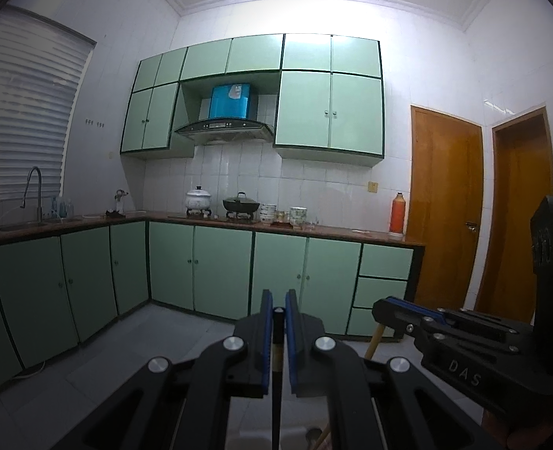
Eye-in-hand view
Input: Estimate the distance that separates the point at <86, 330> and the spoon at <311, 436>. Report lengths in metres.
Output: Around 1.56 m.
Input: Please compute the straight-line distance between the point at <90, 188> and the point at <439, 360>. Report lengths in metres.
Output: Around 2.32 m.
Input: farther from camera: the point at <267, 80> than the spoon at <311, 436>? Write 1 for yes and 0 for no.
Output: 1
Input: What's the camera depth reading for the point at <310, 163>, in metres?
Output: Around 2.06 m.
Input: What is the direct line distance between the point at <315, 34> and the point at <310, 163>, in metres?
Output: Around 1.16 m.
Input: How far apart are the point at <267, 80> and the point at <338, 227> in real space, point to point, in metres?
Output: Around 1.41 m.
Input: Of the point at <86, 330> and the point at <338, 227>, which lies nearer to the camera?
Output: The point at <86, 330>.
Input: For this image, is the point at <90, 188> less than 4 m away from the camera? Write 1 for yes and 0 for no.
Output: 1
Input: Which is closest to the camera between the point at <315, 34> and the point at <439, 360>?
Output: The point at <439, 360>.
